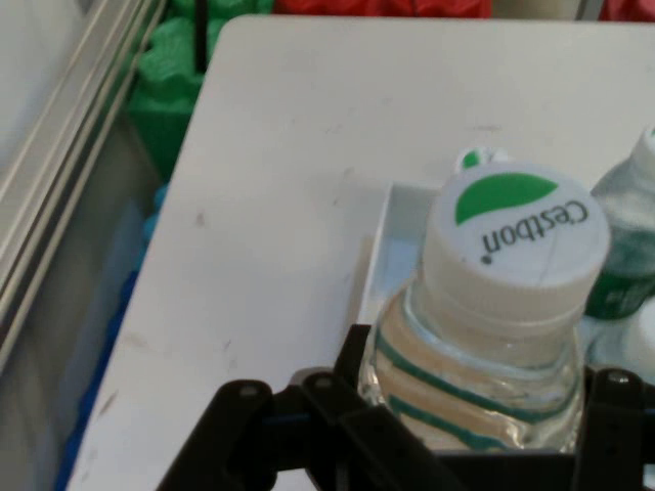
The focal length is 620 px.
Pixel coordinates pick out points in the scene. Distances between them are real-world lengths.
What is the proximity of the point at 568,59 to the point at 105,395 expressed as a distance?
1.868 feet

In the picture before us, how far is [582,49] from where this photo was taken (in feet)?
2.248

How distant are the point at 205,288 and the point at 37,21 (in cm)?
36.9

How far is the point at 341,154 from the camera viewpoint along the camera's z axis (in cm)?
61.3

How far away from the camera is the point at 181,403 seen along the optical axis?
0.469 meters

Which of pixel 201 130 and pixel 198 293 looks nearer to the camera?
pixel 198 293

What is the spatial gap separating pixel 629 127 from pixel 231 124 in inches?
15.64

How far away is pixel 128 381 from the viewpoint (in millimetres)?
484

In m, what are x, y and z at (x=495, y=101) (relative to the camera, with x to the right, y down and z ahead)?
(0.174, -0.148, 0.645)

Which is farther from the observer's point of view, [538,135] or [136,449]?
[538,135]

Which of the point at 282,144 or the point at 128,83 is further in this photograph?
the point at 128,83

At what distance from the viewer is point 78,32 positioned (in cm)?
74.3

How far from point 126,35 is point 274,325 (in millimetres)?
469

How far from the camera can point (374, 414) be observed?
0.361 feet

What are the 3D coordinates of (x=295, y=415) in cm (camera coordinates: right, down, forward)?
(-0.7, 3.6, 12.9)

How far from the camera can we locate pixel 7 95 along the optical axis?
62.2 cm

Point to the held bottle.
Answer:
(481, 347)

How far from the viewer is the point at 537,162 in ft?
1.936
